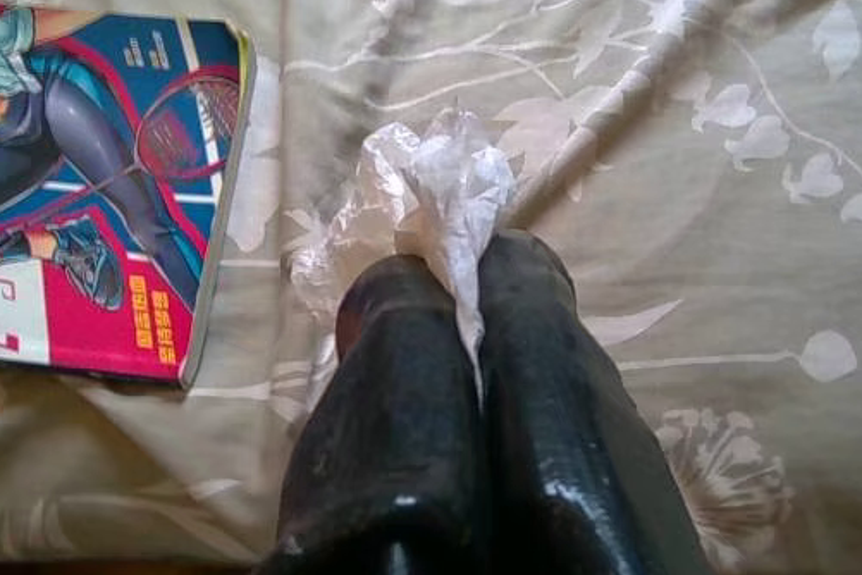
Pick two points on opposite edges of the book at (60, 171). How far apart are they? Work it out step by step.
True size: about 13.0 cm
Edges: (42, 365), (75, 14)
Apparent size = sqrt((75 - 42)^2 + (365 - 14)^2) = 353 px
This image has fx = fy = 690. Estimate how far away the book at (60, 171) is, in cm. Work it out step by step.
Distance from the camera = focal length * true size / apparent size = 690 * 13.0 / 353 = 25.4 cm
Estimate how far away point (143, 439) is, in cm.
23.6
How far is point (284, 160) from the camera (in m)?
0.252
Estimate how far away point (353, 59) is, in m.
0.263
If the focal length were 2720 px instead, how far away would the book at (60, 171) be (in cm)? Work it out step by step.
Distance from the camera = focal length * true size / apparent size = 2720 * 13.0 / 353 = 100.2 cm
